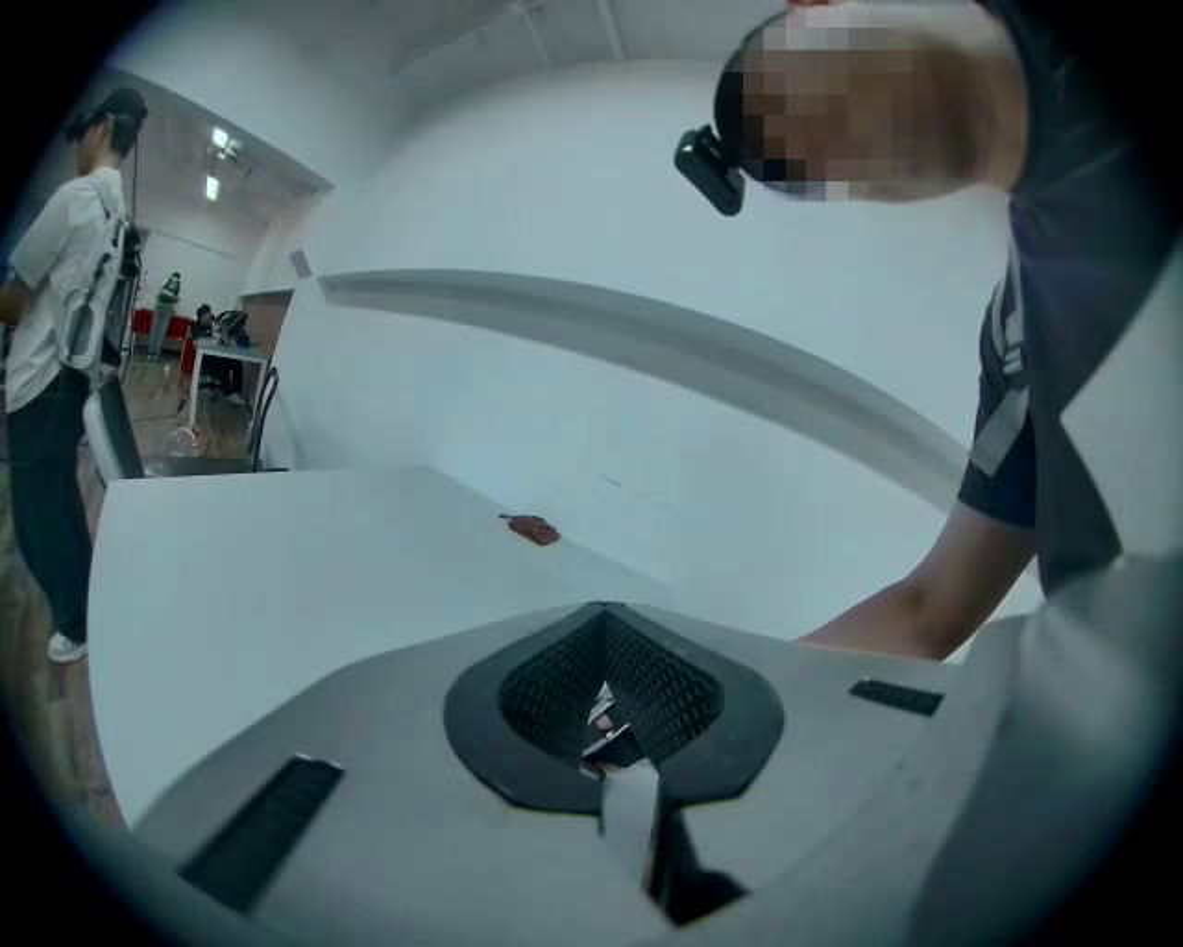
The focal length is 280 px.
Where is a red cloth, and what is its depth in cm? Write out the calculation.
Position in the image: (535, 529)
Endpoints: (508, 514), (557, 541)
Size in the image = √((557 - 508)² + (541 - 514)²) = 56 px
True size ≈ 17.8 cm
Distance = focal length · true size / size in the image = 280 · 17.8 / 56 = 89.0 cm
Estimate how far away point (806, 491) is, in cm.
61.4
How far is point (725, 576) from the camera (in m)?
0.691
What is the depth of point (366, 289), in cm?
105.2
